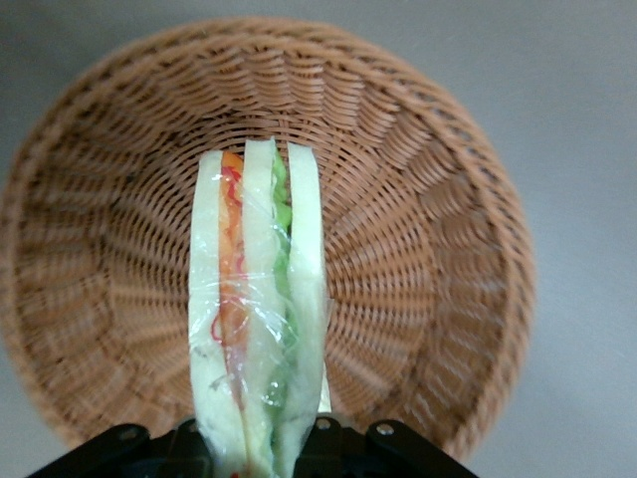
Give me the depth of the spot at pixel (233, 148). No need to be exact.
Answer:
Approximately 23 cm.
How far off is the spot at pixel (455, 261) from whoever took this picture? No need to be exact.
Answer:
Roughly 23 cm.
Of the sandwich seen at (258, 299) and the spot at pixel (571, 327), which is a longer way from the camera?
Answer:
The spot at pixel (571, 327) lies farther out.
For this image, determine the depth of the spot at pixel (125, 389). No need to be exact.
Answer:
Estimated at 26 cm.
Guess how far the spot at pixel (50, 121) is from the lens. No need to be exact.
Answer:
About 19 cm from the camera.
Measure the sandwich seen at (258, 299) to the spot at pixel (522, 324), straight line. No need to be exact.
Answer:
Best guess: 15 cm.
